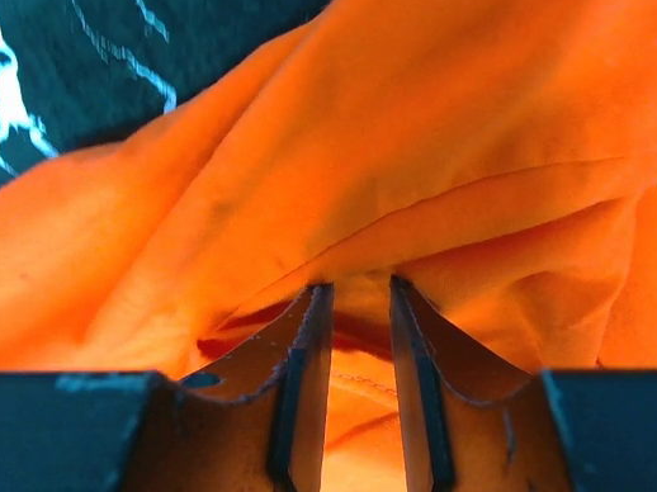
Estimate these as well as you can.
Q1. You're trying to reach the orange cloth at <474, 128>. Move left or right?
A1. right

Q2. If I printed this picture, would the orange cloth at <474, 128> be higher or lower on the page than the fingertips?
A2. higher

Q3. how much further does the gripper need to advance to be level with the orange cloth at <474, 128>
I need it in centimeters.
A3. 1.3

